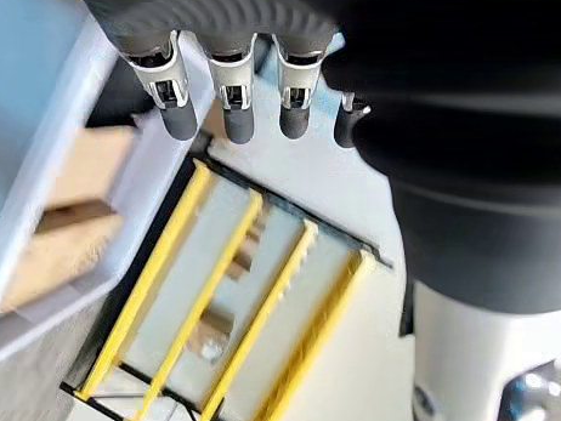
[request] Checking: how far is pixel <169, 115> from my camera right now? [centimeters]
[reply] About 17.1 centimeters
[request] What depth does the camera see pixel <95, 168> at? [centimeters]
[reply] About 60.3 centimeters
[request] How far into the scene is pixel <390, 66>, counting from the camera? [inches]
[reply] About 2.7 inches
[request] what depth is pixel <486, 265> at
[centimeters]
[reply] About 8.2 centimeters
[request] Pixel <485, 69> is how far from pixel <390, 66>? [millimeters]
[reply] About 15 millimeters
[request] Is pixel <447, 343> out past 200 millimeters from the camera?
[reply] No
